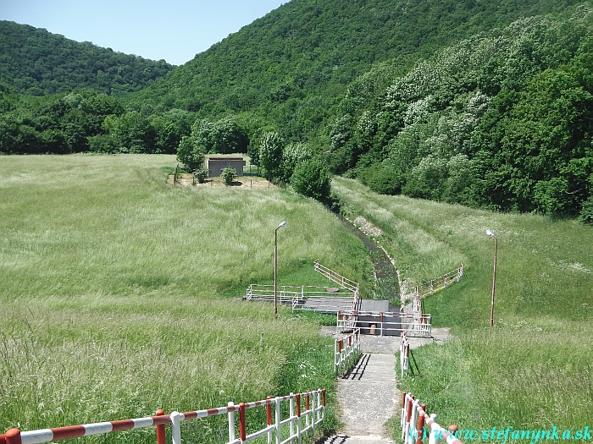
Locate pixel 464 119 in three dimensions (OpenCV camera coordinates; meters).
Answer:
(21.22, -12.94, 60.09)

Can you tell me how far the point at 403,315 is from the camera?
2717 centimetres

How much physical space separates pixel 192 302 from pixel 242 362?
17003 mm

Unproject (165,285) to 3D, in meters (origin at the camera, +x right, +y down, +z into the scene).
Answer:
(-9.14, 4.44, 33.25)

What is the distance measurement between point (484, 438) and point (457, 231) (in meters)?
38.7

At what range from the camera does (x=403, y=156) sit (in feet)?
228

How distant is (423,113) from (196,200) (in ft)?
126

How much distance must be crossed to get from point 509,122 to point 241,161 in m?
41.4

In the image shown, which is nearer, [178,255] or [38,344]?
[38,344]

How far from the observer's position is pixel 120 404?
762 centimetres

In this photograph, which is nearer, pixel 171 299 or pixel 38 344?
pixel 38 344

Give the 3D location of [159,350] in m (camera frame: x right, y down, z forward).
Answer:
(-3.50, 3.29, 12.17)

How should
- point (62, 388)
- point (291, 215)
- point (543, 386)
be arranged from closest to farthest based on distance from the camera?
1. point (62, 388)
2. point (543, 386)
3. point (291, 215)

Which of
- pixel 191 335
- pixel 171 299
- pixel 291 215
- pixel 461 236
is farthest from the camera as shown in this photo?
pixel 291 215

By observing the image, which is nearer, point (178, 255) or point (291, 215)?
point (178, 255)

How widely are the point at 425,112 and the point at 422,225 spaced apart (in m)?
29.8

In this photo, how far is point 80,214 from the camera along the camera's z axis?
47.2 meters

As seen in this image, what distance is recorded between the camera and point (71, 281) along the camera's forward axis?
31.8 m

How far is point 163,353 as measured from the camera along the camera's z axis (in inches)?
472

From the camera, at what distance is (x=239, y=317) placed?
24016 millimetres

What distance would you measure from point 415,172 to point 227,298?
38.2 m

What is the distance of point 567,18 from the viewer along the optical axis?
67688 mm

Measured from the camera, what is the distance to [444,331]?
2709 cm
